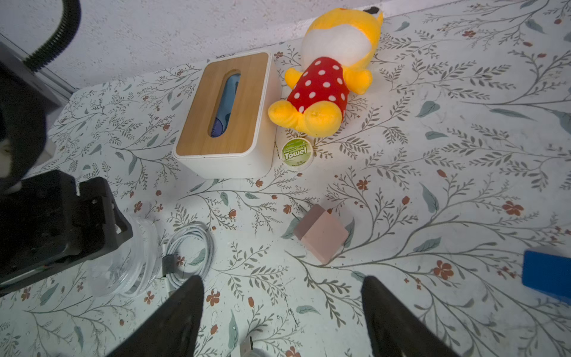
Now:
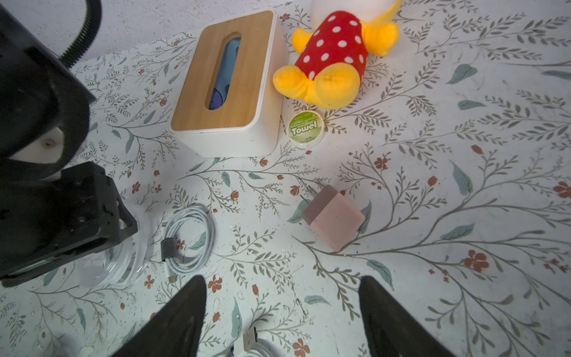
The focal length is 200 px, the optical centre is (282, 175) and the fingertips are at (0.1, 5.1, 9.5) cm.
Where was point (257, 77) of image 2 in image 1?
[255, 110]
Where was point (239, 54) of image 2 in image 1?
[239, 89]
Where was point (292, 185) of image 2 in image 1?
[285, 204]
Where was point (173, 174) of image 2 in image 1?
[175, 194]
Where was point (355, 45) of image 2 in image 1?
[337, 85]
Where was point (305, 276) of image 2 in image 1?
[297, 287]
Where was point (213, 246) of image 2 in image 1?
[212, 262]
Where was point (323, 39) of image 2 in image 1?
[310, 80]
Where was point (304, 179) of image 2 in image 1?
[295, 199]
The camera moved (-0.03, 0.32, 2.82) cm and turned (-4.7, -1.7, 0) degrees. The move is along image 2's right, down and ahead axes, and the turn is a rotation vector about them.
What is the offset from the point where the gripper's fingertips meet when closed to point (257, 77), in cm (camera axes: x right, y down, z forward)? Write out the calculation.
Match in image 1: (255, 110)
Lens distortion: small, but non-square pixels can throw off triangulation
Depth by eye ≈ 22.8 cm
Right of the camera ≈ -2.8 cm
Down from the camera ≈ -10.4 cm
Offset = (right, down, depth) - fingertips = (-2.8, -10.4, 22.8) - (0.1, 5.1, 9.5) = (-2.9, -15.5, 13.3) cm
If I closed now, would that point be between the fingertips? no
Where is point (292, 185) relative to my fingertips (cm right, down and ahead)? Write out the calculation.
Match in image 1: (285, 204)
Lens distortion: small
With the camera's turn undone = (285, 204) rotated by (4.7, 1.7, 0) degrees = (291, 187)
Disparity in y = 187 - 185 = 2 px, too small to triangulate
Depth by eye ≈ 23.6 cm
Right of the camera = (x - centre x) * depth / focal length = (292 - 282) * 23.6 / 200 = 1.2 cm
Down from the camera = (y - centre y) * depth / focal length = (185 - 175) * 23.6 / 200 = 1.2 cm
Offset = (right, down, depth) - fingertips = (1.2, 1.2, 23.6) - (0.1, 5.1, 9.5) = (1.1, -3.9, 14.1) cm
If I closed now, would that point be between the fingertips? no
